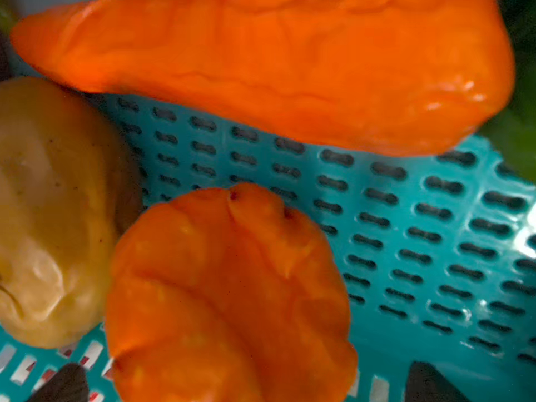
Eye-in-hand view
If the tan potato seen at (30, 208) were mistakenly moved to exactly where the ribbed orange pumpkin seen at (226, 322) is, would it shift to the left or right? right
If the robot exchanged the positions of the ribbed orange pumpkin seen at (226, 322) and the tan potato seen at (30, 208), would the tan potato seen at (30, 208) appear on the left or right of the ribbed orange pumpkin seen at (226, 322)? right
